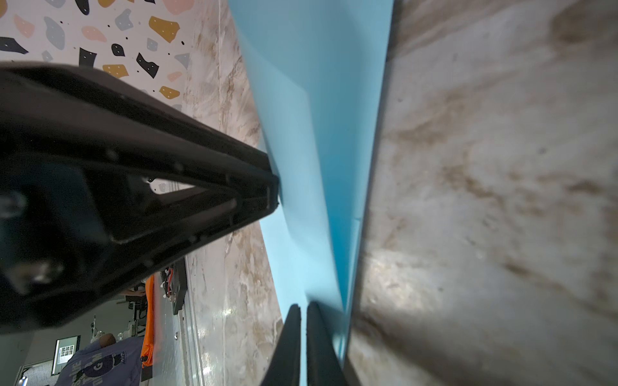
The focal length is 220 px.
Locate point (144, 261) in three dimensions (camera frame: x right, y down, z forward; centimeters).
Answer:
(-5.4, 2.2, 7.3)

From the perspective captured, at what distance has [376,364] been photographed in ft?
0.237

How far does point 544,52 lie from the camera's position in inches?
1.82

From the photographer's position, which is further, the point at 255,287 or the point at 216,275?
the point at 216,275

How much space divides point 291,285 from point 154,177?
0.078 meters

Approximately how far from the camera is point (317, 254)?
0.307ft

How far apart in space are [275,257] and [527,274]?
10.2cm

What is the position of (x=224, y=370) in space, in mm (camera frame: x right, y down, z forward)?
(-67, 139, 179)

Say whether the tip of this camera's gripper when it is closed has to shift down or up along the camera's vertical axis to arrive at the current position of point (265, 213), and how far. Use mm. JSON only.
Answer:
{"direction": "up", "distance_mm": 42}

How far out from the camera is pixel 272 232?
0.414ft

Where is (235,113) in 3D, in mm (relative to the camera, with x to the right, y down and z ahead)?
(-64, -67, 200)

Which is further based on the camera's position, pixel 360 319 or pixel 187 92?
pixel 187 92

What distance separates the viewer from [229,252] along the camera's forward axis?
0.187 meters

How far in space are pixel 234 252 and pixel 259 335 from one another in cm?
6.4

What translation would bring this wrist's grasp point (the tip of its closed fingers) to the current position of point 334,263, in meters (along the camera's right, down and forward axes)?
(0.012, -0.023, -0.008)

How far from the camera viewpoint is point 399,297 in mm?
68

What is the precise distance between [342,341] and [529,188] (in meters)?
0.073

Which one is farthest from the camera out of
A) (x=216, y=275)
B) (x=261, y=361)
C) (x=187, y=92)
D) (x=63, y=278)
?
(x=187, y=92)

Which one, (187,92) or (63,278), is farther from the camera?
(187,92)

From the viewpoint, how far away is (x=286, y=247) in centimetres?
11.5

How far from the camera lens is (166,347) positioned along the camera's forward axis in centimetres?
41.7

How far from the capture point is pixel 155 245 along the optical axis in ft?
0.241

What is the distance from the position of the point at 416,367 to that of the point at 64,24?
673 millimetres

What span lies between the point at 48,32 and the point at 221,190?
2.009 ft

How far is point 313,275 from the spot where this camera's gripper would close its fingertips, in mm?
16

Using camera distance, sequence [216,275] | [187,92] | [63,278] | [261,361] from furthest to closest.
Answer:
1. [187,92]
2. [216,275]
3. [261,361]
4. [63,278]

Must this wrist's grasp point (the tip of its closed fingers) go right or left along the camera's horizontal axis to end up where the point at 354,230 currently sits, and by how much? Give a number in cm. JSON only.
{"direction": "right", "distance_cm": 2.0}
